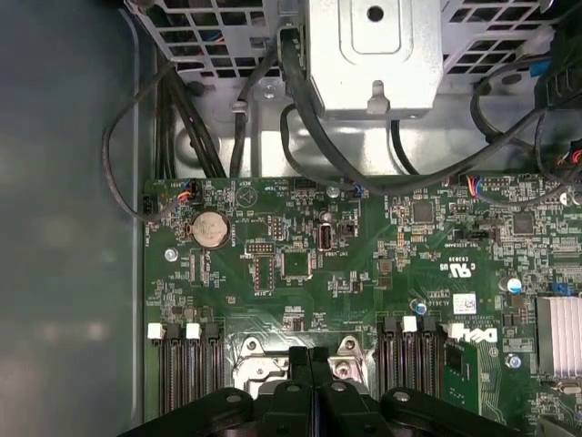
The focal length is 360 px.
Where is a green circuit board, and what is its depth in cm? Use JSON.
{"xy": [279, 263], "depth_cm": 20.8}
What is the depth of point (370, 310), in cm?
20.6
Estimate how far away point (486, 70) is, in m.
0.213
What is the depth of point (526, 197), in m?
0.208
